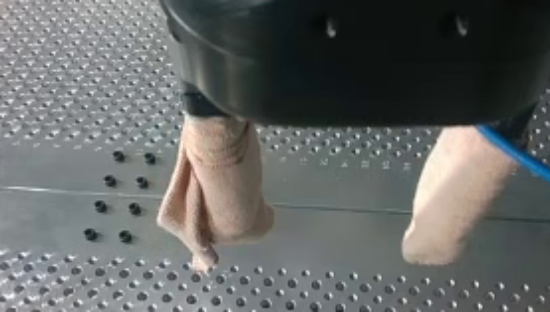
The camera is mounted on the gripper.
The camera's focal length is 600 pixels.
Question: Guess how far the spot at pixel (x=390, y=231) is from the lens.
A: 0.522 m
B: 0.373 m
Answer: A: 0.522 m

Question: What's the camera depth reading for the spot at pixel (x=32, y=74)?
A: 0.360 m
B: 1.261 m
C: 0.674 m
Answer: C: 0.674 m

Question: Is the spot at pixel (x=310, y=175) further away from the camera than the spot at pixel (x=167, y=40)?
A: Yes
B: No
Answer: B: No

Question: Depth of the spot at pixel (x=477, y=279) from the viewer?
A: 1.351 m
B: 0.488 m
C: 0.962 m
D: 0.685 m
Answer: B: 0.488 m

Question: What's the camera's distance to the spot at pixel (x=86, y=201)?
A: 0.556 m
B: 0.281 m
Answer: A: 0.556 m

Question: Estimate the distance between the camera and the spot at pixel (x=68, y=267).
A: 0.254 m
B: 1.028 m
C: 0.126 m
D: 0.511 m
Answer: D: 0.511 m

